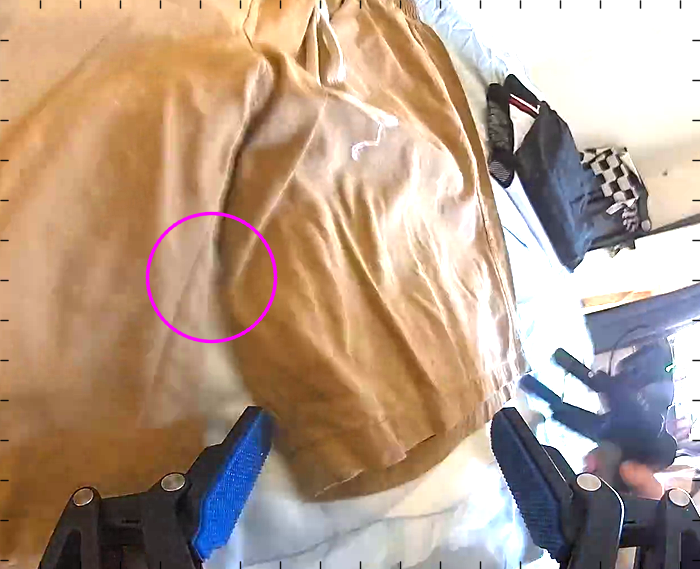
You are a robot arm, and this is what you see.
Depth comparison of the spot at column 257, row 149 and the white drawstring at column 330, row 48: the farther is the white drawstring at column 330, row 48.
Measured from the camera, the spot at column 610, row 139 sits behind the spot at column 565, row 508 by 123 centimeters.
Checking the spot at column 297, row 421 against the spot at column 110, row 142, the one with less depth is the spot at column 110, row 142.
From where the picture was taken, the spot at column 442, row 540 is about 18 centimeters away.
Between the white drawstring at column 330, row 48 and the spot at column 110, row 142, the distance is 16 centimeters.
